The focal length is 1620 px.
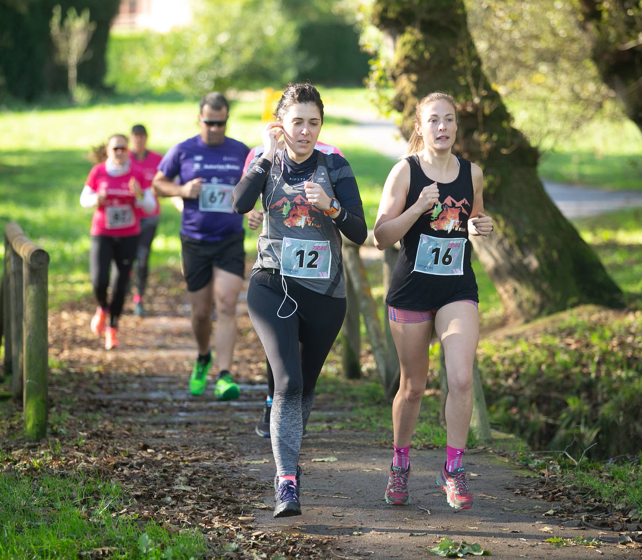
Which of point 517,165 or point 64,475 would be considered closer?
point 64,475

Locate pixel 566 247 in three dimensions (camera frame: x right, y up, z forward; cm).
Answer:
(272, 36, 1794)

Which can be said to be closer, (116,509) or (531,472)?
(116,509)

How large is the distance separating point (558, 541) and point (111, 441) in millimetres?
4001

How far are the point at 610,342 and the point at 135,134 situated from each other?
6.80 metres

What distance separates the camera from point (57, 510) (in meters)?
7.85

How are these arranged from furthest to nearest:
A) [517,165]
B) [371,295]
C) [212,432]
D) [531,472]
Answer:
[517,165]
[371,295]
[212,432]
[531,472]

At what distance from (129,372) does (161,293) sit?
8365mm

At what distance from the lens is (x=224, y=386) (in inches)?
521

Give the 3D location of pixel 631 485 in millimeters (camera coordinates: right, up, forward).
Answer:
(1738, -1147, 9031)

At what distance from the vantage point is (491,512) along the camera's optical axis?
329 inches

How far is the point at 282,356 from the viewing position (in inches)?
323

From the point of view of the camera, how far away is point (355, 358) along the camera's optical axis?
631 inches

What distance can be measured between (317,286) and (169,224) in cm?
2753

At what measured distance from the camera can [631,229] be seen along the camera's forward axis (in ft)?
102

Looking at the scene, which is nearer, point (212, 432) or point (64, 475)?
point (64, 475)

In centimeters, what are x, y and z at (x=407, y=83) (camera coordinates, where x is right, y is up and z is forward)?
(90, 205, 1680)

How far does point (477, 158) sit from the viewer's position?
17.6m

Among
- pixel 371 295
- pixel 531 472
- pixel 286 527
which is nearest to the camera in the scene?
pixel 286 527

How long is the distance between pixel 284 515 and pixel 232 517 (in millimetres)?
381

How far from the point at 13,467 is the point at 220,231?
4.46 metres

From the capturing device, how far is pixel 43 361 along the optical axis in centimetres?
1082

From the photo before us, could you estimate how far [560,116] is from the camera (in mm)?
27422
